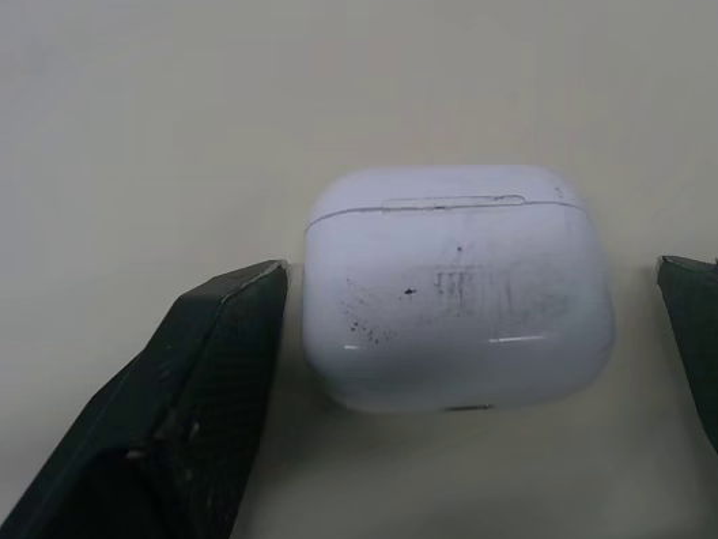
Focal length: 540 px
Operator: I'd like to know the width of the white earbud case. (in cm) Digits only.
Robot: 5.0
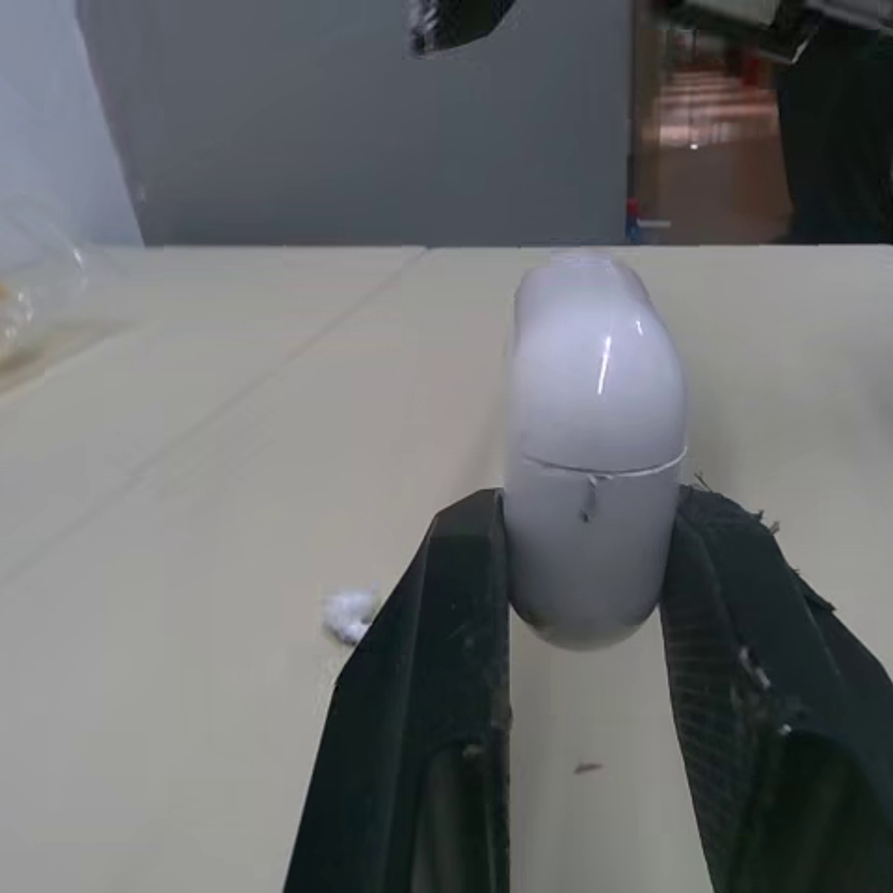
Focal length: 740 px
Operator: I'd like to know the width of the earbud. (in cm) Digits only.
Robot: 1.9
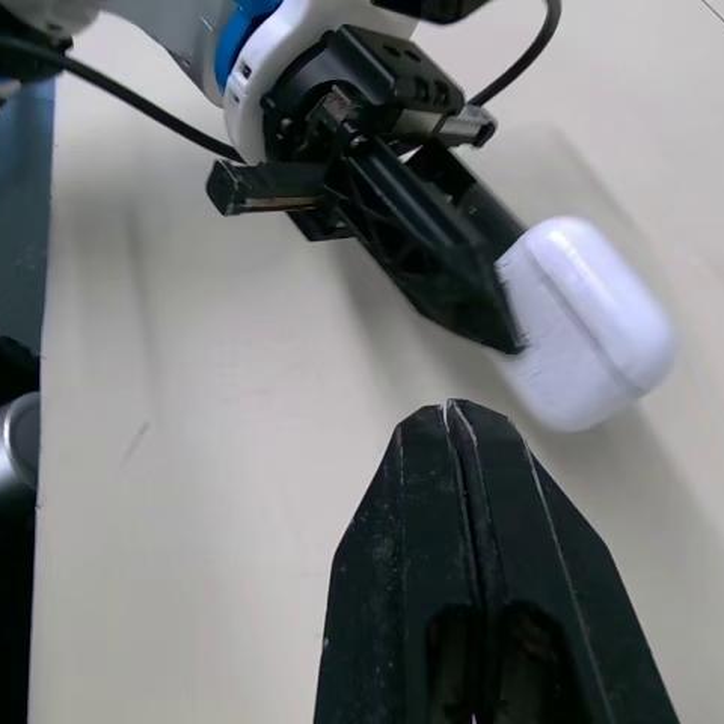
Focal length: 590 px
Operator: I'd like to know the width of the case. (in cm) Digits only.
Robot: 3.9
